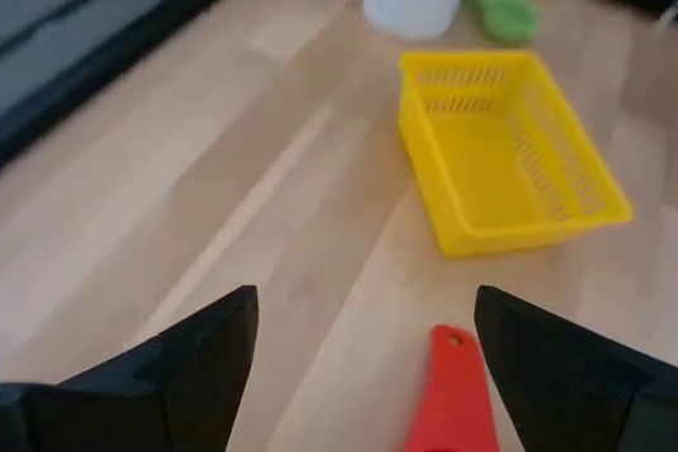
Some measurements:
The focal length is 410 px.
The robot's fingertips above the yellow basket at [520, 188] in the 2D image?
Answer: No.
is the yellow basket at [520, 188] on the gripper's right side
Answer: Yes
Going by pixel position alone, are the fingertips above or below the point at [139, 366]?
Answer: The fingertips appear above the point at [139, 366] in the photo.
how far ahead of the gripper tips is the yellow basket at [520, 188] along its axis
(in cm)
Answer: Along where the gripper points, the separation between its tips and the yellow basket at [520, 188] is 21.1 centimeters.
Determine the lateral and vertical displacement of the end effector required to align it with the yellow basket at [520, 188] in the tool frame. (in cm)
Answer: In the end effector's frame, pointing the fingers straight at the yellow basket at [520, 188] calls for a shift of 13.9 centimeters to the right and 2.2 centimeters down.
